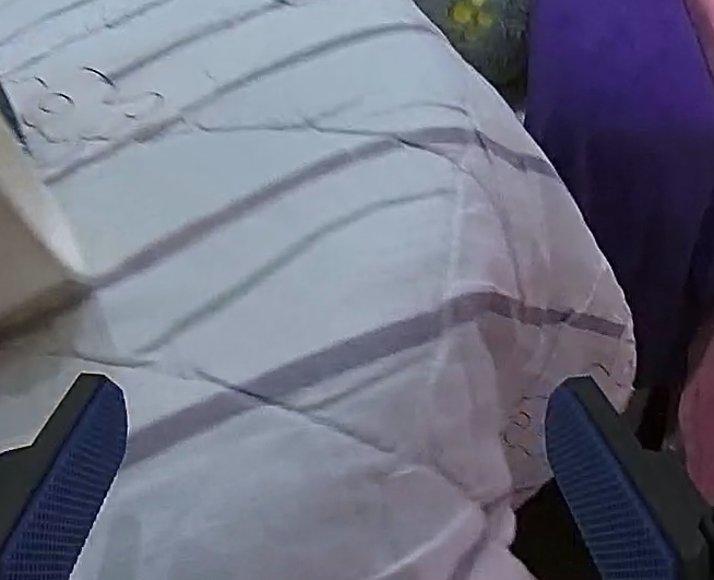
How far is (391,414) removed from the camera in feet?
0.51

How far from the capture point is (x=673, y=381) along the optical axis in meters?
0.56

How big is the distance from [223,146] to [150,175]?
0.03m

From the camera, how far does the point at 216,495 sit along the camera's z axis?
0.443ft

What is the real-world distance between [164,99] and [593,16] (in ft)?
1.40

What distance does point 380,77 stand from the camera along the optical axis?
0.757ft

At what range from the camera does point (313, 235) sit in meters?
0.18

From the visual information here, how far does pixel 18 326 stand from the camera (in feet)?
0.57

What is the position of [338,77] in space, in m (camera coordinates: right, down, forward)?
(-0.006, -0.076, 0.233)

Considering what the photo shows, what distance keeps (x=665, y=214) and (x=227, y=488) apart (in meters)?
0.41

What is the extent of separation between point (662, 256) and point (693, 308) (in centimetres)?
5.9

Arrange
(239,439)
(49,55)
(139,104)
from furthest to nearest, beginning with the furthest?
(49,55) → (139,104) → (239,439)

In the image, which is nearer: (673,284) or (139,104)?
(139,104)

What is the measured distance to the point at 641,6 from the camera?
1.702 feet

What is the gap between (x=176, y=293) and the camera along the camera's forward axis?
0.17 m

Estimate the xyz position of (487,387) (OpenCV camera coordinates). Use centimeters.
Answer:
(3.7, 2.8, 18.9)

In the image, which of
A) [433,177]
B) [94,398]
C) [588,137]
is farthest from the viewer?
[588,137]

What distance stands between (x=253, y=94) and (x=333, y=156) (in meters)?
0.05

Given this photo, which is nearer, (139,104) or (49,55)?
(139,104)

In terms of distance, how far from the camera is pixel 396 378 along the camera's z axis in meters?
0.16

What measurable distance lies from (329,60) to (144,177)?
0.08 meters

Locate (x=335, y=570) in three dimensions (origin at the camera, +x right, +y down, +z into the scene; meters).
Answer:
(-0.004, 0.061, 0.137)
